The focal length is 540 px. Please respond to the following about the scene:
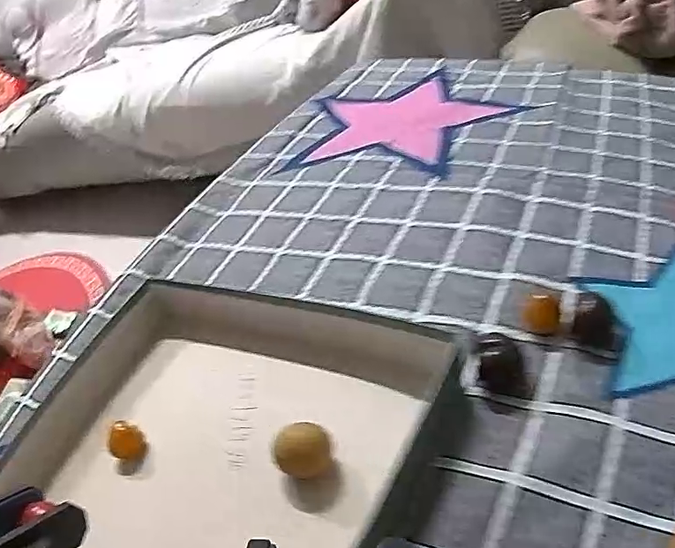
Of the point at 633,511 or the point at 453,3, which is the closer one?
the point at 633,511

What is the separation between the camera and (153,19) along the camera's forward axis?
181.0 cm

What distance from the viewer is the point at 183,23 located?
5.726ft

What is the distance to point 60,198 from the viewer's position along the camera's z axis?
216.2 centimetres

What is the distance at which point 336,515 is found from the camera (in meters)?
0.215

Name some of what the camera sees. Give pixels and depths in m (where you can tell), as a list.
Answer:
- tray (424, 383)
- blanket (513, 190): 0.374 m

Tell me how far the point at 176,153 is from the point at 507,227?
4.062ft

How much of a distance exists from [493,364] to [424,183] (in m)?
0.198

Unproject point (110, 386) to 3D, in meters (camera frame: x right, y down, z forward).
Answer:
(-0.142, 0.065, 0.314)

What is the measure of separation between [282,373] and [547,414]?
138 millimetres

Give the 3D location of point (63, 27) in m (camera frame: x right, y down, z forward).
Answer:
(-1.202, -1.225, 2.107)

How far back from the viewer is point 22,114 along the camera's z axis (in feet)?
5.854

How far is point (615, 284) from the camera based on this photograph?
0.933 ft

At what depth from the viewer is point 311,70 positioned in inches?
42.18

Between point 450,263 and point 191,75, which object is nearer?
point 450,263

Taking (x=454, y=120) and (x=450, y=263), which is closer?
(x=450, y=263)

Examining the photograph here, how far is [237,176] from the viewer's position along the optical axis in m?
0.486

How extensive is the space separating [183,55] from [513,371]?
4.710 feet
